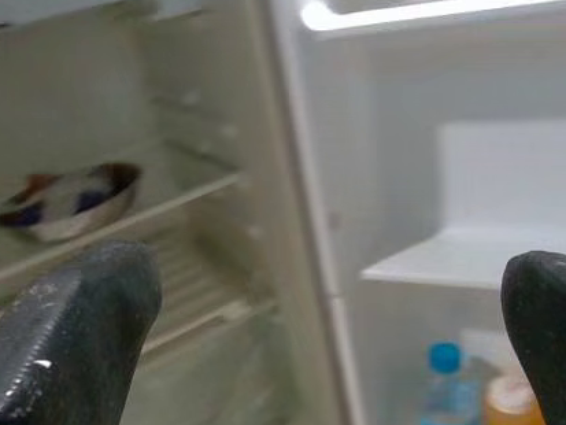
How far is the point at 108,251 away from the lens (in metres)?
0.088

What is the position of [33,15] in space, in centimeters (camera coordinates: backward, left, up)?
(-47.3, 21.0, 16.5)

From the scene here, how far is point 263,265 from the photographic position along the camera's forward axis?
2.286 feet

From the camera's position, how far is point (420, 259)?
0.466 meters

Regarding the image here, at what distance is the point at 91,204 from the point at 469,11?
392 mm

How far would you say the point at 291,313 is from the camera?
0.692m

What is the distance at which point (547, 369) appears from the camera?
0.280 feet

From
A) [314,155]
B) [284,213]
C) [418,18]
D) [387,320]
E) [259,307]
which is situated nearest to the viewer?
[418,18]

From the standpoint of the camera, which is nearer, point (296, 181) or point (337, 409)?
point (296, 181)

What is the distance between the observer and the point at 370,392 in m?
0.519

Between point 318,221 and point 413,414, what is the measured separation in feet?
0.839

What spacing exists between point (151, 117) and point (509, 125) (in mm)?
540

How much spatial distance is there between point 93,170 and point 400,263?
1.227ft

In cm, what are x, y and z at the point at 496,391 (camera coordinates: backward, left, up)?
(-51.6, -20.5, -17.2)

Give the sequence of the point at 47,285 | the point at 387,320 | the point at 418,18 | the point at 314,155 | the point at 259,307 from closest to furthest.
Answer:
the point at 47,285 < the point at 418,18 < the point at 314,155 < the point at 387,320 < the point at 259,307

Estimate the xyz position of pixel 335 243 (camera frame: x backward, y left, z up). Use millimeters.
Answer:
(-445, -42, -25)

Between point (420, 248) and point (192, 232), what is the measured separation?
47.6 centimetres

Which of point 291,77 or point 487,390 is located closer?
point 291,77

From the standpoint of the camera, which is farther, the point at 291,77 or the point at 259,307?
the point at 259,307

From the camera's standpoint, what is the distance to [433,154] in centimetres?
45.6

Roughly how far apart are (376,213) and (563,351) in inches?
15.68

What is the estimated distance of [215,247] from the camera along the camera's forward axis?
2.697ft

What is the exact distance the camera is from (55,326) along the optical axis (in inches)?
2.58
